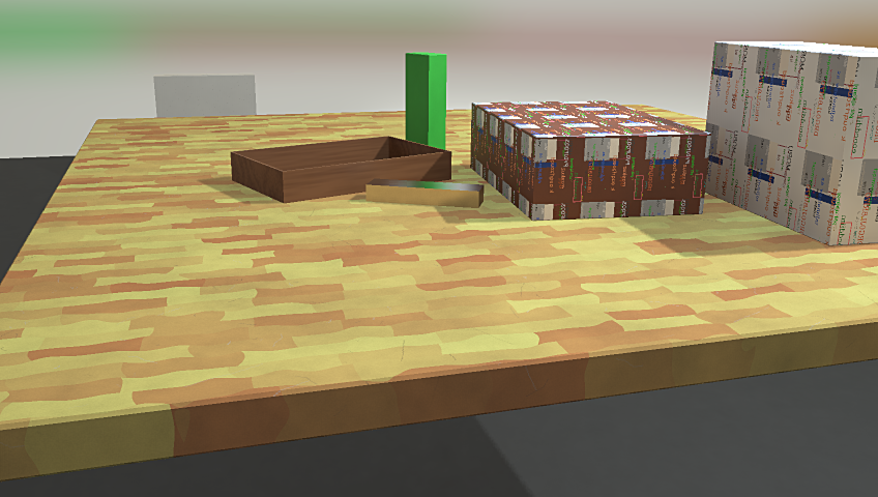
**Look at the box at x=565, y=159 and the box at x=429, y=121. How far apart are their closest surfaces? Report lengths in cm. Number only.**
6.4

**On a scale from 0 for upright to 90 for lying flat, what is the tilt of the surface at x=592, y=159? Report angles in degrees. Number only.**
0

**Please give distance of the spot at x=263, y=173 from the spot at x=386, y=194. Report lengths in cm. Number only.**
12.9

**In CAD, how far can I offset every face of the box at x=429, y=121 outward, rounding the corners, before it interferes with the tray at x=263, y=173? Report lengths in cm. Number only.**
3.9

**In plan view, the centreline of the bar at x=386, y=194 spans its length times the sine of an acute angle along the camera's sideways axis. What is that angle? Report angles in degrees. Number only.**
78

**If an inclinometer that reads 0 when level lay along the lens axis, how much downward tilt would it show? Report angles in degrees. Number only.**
17

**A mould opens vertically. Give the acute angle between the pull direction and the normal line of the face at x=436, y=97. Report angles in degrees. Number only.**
90

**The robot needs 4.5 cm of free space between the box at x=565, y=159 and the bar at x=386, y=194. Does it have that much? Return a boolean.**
false

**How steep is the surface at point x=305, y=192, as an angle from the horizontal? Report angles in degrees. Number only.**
90

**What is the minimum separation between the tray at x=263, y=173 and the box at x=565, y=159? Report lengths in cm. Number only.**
3.6

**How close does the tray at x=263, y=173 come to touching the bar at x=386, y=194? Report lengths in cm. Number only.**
1.5

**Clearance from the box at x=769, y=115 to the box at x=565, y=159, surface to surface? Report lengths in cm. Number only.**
4.7

